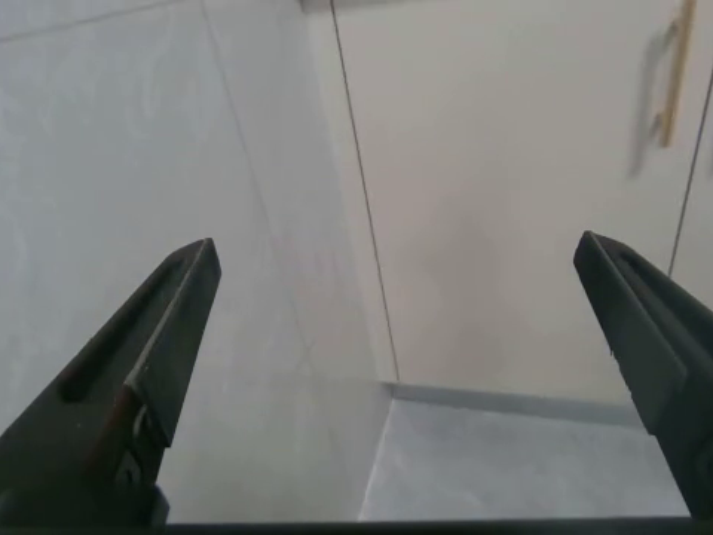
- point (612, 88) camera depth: 52.1 centimeters
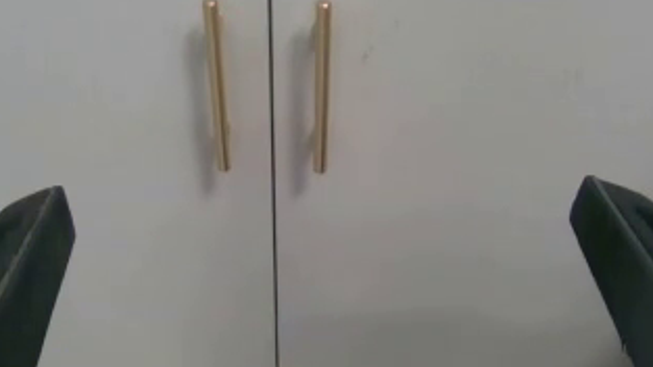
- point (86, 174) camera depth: 59.1 centimeters
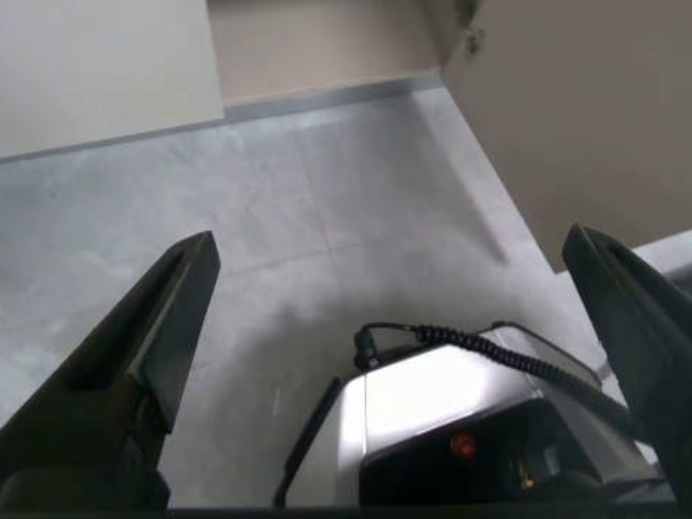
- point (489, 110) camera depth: 72.0 centimeters
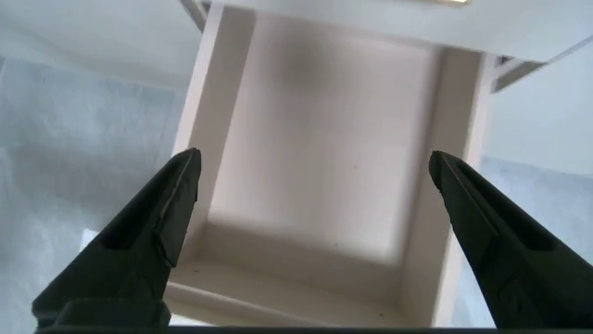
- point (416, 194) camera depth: 46.7 centimeters
